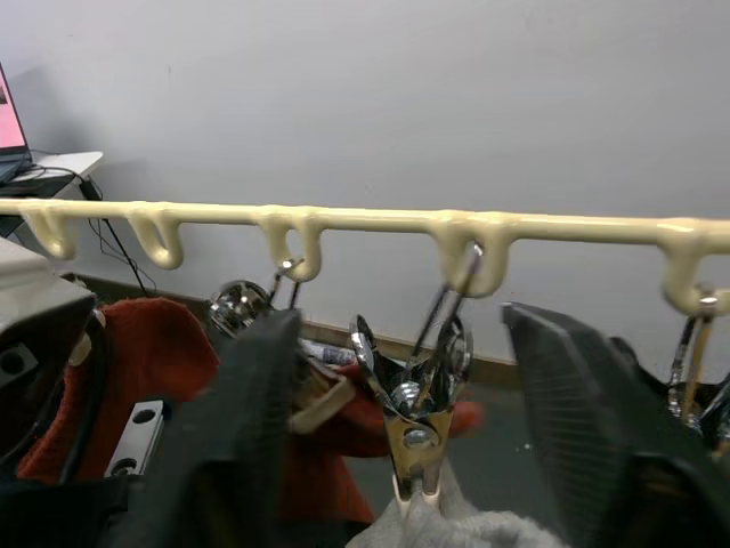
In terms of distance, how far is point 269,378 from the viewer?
0.07 meters

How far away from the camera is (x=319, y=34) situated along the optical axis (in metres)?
0.77

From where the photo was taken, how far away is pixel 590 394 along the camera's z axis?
0.07m

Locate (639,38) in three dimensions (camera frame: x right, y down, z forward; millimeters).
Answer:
(394, -336, 635)

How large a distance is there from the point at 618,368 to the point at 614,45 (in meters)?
0.75

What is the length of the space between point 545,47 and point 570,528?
0.76 metres

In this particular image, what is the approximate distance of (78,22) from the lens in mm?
897

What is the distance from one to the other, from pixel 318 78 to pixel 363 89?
3.42 inches

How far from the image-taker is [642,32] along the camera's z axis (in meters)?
0.63

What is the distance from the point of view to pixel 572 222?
108 mm

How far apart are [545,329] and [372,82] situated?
780 millimetres

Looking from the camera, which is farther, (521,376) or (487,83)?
(487,83)

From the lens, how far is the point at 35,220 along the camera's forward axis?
0.505 feet

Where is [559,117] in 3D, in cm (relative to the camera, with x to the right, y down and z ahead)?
(31.8, -25.4, 72.8)

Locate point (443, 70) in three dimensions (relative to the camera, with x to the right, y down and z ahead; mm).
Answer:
(129, -336, 742)

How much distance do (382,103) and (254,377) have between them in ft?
2.62

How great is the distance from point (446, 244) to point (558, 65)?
2.322ft

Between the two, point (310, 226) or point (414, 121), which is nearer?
point (310, 226)

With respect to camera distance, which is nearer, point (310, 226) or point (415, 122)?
point (310, 226)

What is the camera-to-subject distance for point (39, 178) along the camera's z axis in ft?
2.93

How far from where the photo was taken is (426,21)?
709mm
